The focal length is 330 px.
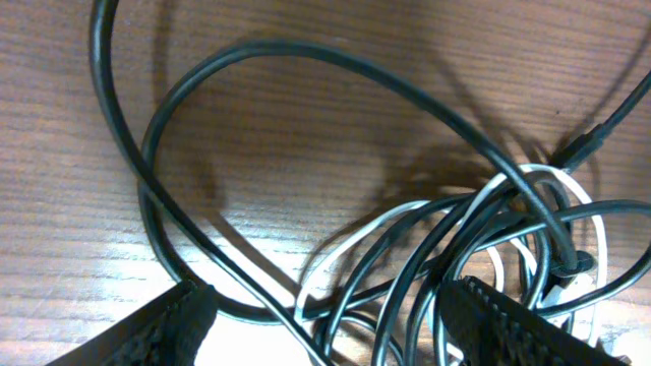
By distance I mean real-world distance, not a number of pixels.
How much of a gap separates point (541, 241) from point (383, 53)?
94mm

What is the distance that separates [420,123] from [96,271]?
134 mm

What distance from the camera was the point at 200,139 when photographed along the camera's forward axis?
11.6cm

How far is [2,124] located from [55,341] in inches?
3.06

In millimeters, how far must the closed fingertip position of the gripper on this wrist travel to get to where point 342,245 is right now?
40

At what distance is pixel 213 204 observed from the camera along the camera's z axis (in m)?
0.12

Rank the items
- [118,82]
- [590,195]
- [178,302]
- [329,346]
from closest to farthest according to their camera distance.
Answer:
[178,302]
[118,82]
[329,346]
[590,195]

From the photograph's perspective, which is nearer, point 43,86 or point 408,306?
point 43,86

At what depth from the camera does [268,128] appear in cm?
12.0

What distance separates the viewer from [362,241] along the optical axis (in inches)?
5.45

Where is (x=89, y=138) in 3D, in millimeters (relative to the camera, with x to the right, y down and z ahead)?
(-79, -15, 108)

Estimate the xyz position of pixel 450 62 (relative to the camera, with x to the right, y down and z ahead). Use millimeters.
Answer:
(49, -48, 131)

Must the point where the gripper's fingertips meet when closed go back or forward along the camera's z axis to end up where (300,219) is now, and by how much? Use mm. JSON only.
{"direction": "forward", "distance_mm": 35}

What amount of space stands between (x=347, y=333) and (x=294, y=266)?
0.137 feet

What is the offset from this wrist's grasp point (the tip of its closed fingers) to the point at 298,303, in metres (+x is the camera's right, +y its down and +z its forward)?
(-0.011, 0.015, 0.038)

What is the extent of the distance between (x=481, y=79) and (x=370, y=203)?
6.9 cm

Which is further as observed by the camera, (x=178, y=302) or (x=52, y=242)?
(x=52, y=242)

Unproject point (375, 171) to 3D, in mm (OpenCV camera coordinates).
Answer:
(19, -5, 133)

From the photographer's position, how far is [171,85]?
11.1 centimetres

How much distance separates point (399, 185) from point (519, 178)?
0.147 feet

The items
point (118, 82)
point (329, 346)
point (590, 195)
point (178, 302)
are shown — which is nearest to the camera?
point (178, 302)

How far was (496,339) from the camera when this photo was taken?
0.07 metres

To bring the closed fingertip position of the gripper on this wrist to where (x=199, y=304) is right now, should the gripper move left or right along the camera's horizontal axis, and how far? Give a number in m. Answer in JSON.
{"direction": "left", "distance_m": 0.038}

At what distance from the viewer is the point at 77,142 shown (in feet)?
0.35

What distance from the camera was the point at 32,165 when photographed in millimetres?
106

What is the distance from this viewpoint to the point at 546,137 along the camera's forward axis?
14.8cm

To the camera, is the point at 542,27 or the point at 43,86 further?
the point at 542,27
